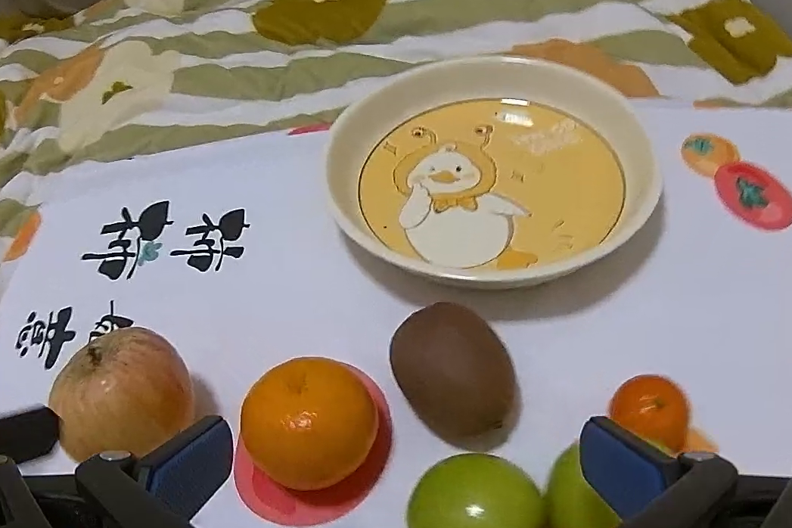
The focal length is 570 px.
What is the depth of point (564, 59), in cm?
70.2
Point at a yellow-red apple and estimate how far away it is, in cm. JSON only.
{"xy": [121, 402], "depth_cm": 21.4}
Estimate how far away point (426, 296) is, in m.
0.297
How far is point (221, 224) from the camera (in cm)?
35.5
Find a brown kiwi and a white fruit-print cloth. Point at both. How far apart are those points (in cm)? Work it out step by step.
Brown kiwi: pixel (454, 368), depth ≈ 23.3 cm
White fruit-print cloth: pixel (771, 308), depth ≈ 25.9 cm
Gap across the image ≈ 18.1 cm
Depth gap = 25.9 − 23.3 = 2.6 cm
Distance = √(gap across the image² + depth gap²) = √(18.1² + 2.6²) = 18.3 cm
